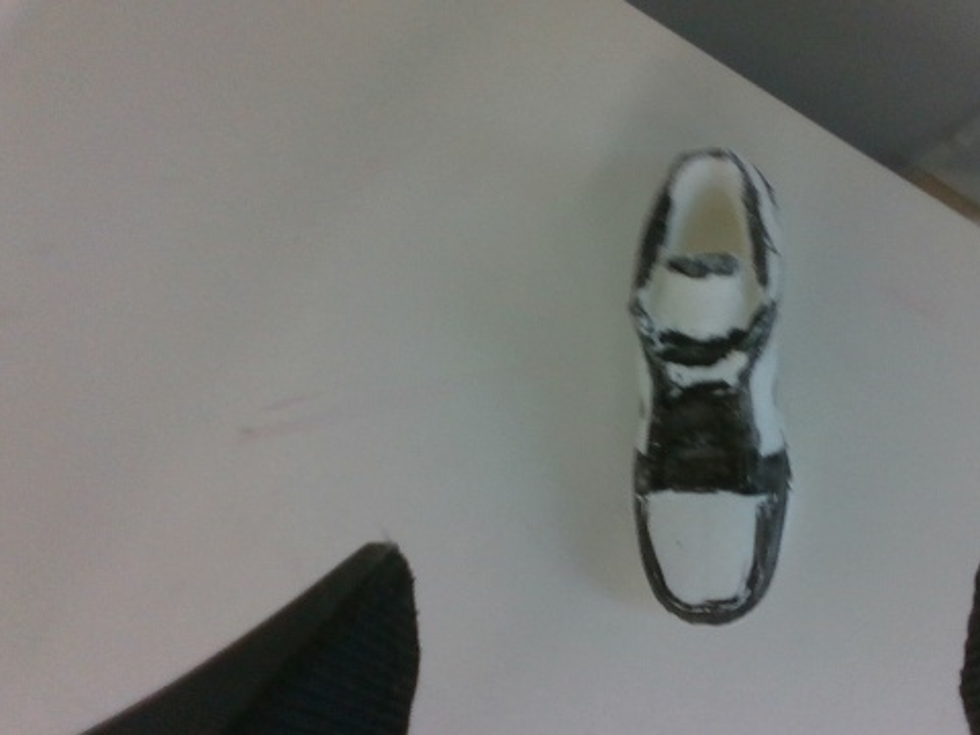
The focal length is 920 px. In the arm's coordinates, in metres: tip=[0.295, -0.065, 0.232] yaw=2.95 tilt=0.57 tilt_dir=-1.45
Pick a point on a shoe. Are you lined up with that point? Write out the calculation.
Shoe: at (711, 468)
Going straight down, the gripper lands at: (771, 577)
Offset right in the image: about -0.018 m
Offset up in the image: about 0.035 m
Image right, in the arm's axes = (cos(yaw), sin(yaw)) = (cos(2.95), sin(2.95)) = (-0.982, 0.190)
Image up, in the arm's axes = (-sin(yaw), cos(yaw)) = (-0.190, -0.982)
Move = offset right * image right + offset up * image up = -0.018 * (-0.982, 0.190) + 0.035 * (-0.190, -0.982) = (0.011, -0.038) m
New position = tip + move = (0.295, -0.065) + (0.011, -0.038) = (0.306, -0.103) m
Distance to move = sqrt(0.011^2 + (-0.038)^2) = 0.040 m
Lined up (within 0.02 m)? 0.040 >= 0.02, so no
